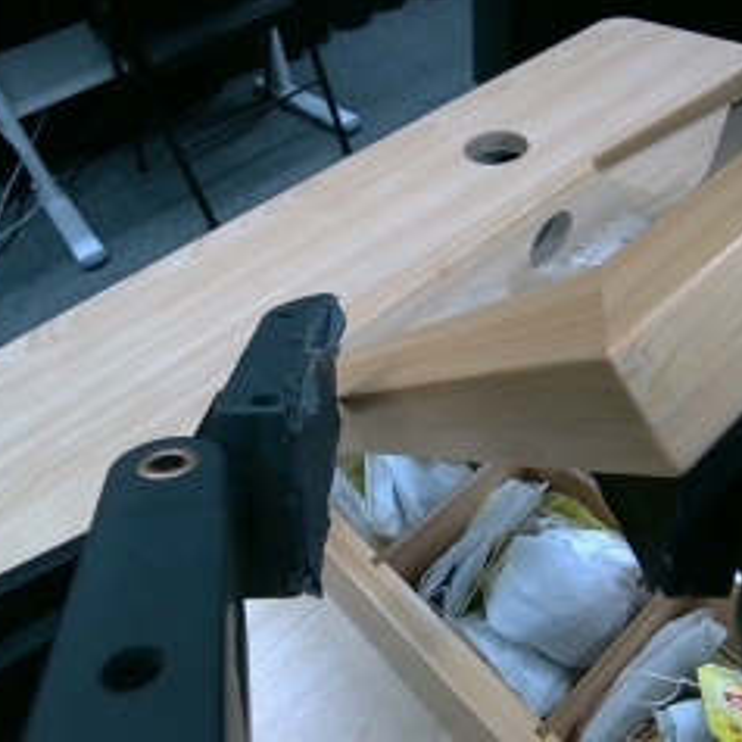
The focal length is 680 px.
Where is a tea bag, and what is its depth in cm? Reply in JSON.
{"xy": [684, 643], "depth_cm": 20.1}
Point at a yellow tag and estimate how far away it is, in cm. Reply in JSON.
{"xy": [724, 684], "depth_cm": 19.5}
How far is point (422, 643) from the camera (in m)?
0.195
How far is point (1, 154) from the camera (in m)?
1.937
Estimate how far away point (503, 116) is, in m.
0.553
